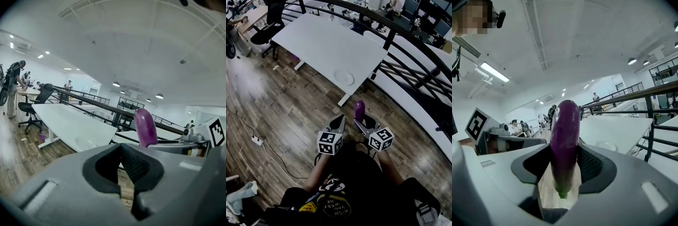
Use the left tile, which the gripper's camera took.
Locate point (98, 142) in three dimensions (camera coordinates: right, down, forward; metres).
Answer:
(-0.130, 0.252, 0.547)

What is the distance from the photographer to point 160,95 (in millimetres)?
3673

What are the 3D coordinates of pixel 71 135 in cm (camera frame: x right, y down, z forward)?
(-35.5, 19.0, 51.1)

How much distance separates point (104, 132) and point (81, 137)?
26.6cm

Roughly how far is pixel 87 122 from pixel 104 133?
308 mm

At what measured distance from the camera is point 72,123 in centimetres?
70.6

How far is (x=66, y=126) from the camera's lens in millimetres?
612

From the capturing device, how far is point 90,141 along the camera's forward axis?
533 millimetres

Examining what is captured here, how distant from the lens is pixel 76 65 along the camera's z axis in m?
2.702

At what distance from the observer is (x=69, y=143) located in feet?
1.410

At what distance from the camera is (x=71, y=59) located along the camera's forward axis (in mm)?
2291

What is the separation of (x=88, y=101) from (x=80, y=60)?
3043 mm

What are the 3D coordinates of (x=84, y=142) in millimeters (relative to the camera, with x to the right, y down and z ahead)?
(-230, 232, 486)

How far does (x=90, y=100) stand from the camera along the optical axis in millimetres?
1148

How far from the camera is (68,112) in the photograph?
95.5cm
